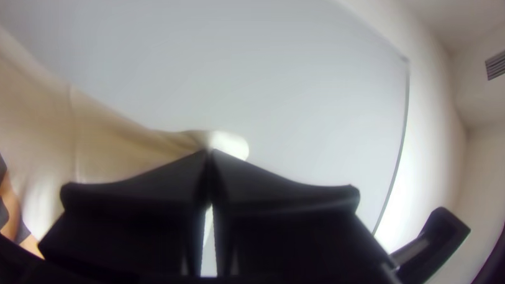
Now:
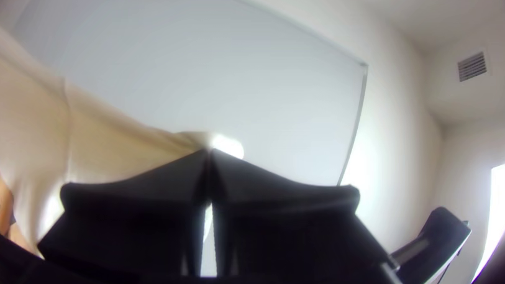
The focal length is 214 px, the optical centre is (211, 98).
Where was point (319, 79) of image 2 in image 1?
[371, 73]
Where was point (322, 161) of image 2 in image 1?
[376, 169]
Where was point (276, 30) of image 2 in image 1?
[324, 13]
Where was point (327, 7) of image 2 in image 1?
out of view
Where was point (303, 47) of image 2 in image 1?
[353, 35]
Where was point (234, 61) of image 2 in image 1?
[284, 46]
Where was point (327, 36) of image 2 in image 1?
[371, 26]
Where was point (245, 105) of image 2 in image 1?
[300, 104]
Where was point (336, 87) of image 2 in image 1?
[386, 84]
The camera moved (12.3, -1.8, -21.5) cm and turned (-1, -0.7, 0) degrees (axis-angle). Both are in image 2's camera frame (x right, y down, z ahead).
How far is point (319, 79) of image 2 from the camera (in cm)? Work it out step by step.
Match in image 1: (371, 73)
Lens distortion: too large to triangulate
Estimated depth: about 79.1 cm
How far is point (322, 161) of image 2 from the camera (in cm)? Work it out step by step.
Match in image 1: (376, 169)
Lens distortion: too large to triangulate
Estimated depth: about 74.1 cm
